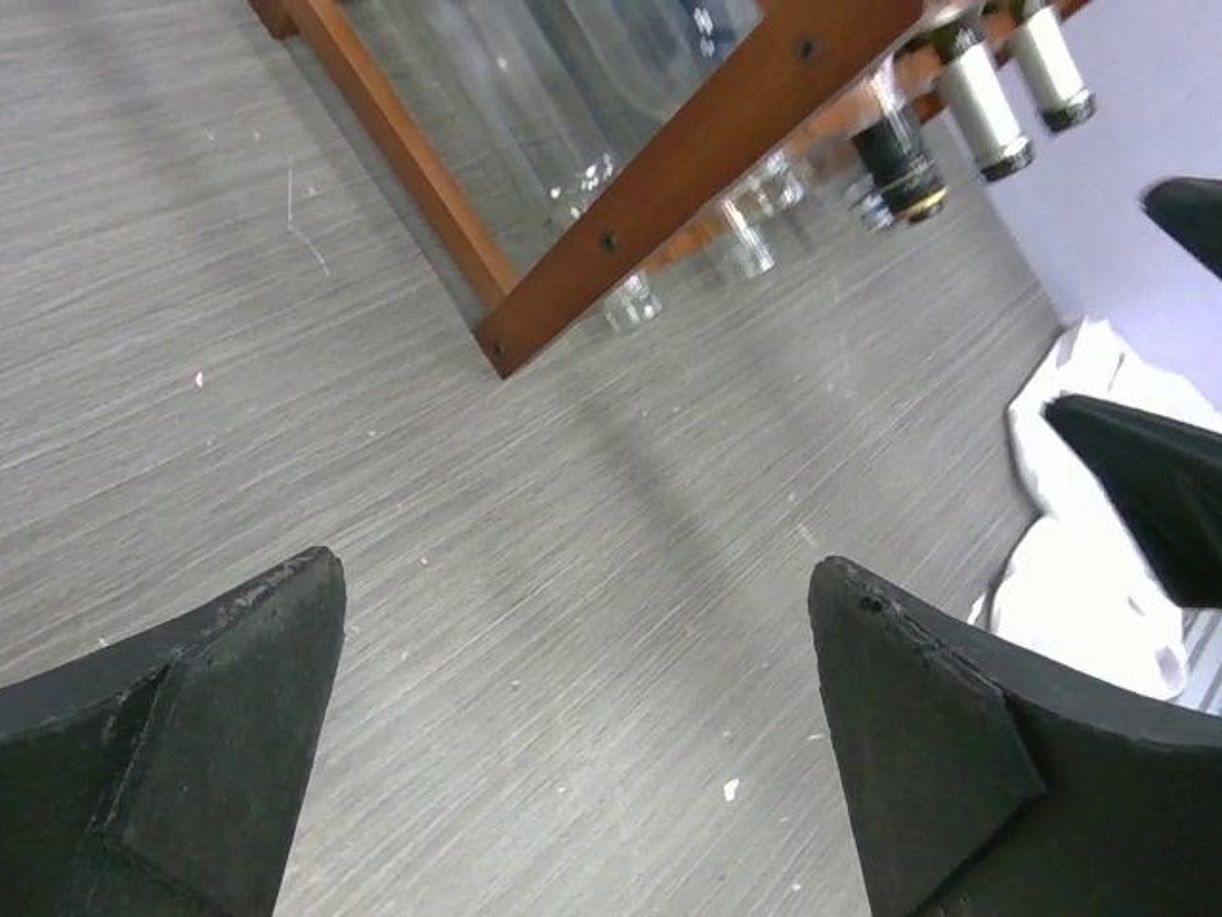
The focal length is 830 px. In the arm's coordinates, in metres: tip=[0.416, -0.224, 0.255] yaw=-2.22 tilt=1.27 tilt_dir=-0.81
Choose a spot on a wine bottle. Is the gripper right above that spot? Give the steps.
Wine bottle: pixel (892, 151)
Going straight down, the gripper lands at: (322, 681)
Gap right in the image ≈ 0.202 m
Gap up in the image ≈ 0.235 m
Image right, in the arm's axes = (cos(yaw), sin(yaw)) = (cos(-2.22), sin(-2.22)) = (-0.605, -0.797)
Image up, in the arm's axes = (-sin(yaw), cos(yaw)) = (0.797, -0.605)
Move = gap right × image right + gap up × image up = 0.202 × (-0.605, -0.797) + 0.235 × (0.797, -0.605) = (0.065, -0.303) m
Target = tip + move = (0.416, -0.224) + (0.065, -0.303) = (0.481, -0.527) m
Length of the move = √(0.065² + (-0.303)²) = 0.310 m
Lined up (within 0.02 m)? 0.310 ≥ 0.02, so no
